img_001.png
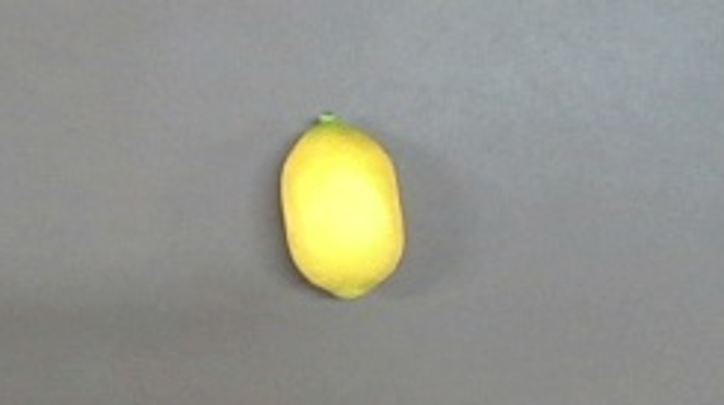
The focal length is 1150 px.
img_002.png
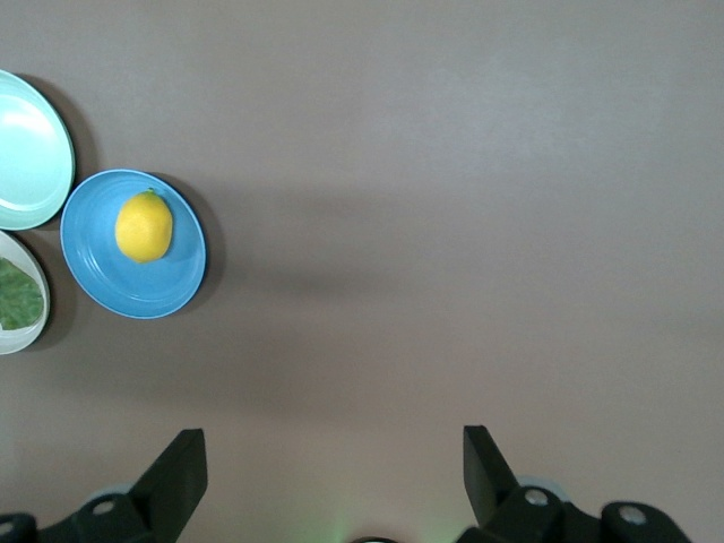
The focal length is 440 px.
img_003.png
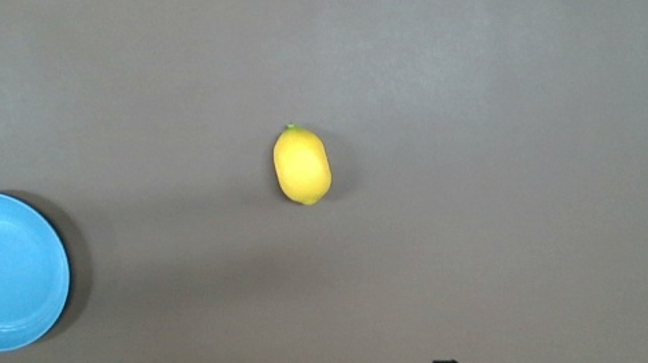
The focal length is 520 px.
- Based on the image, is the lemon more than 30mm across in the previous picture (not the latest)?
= yes
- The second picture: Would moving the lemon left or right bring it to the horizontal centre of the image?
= right
